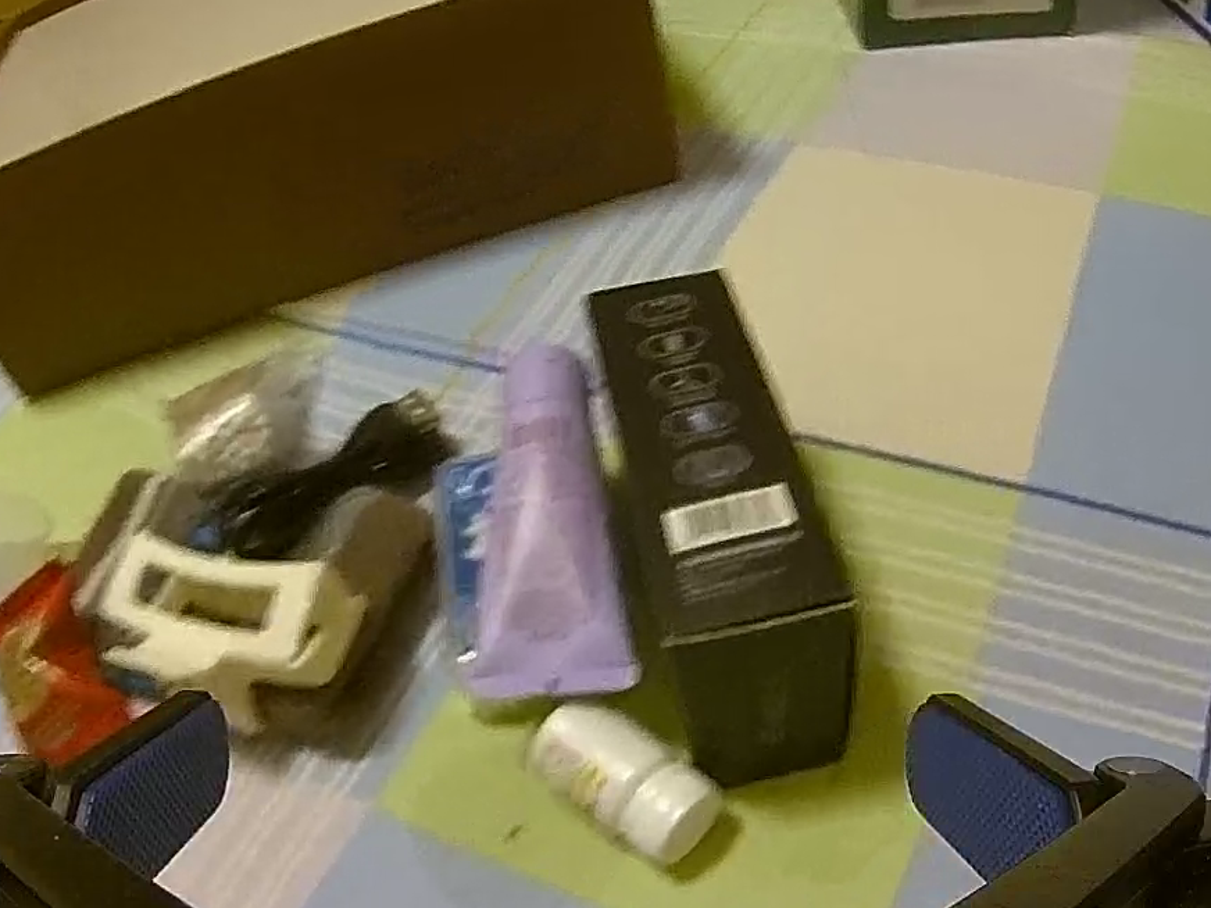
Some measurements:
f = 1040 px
> Would the claim that the brown box at pixel (420, 59) is smaller than the black carton at pixel (736, 567) be incorrect for the real objects?
yes
> Claim one says the brown box at pixel (420, 59) is the smaller object; claim two says the black carton at pixel (736, 567) is the smaller object. Which is wrong, claim two or claim one?
claim one
